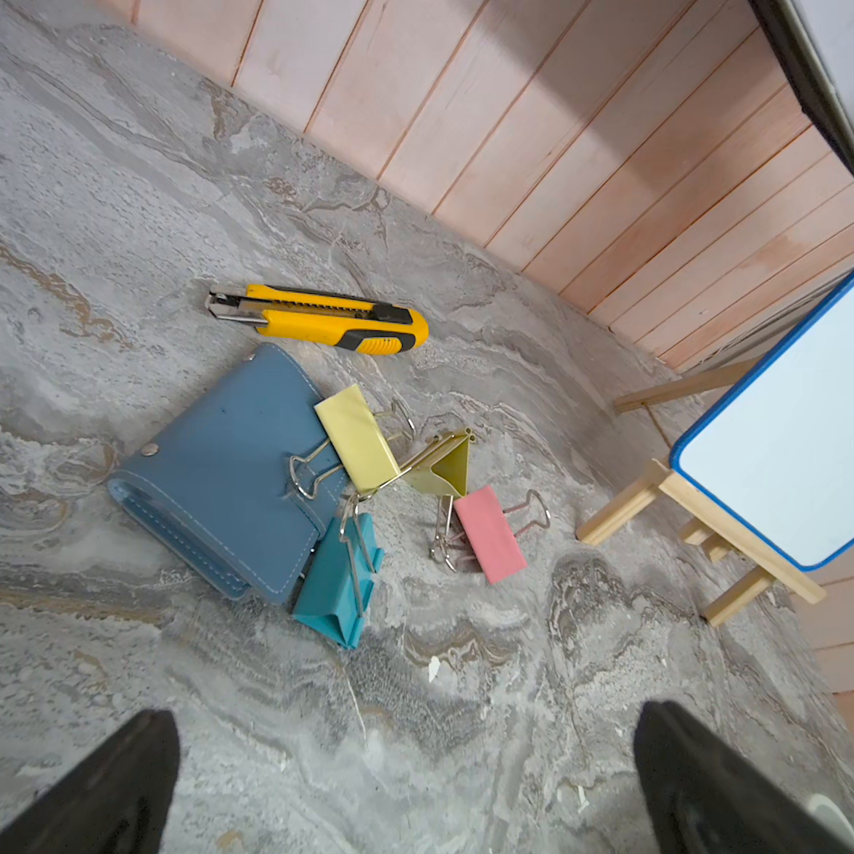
Work out the vector from the gripper's fingertips to the teal clip, giving x, y, z in m along the camera axes x right, y up, z forward.
=> (-0.029, -0.006, 0.118)
Estimate the wallet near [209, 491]'s position minus the fingertip point, component-wise along the camera axes x right, y up, z forward, in m.
=> (-0.078, 0.033, 0.098)
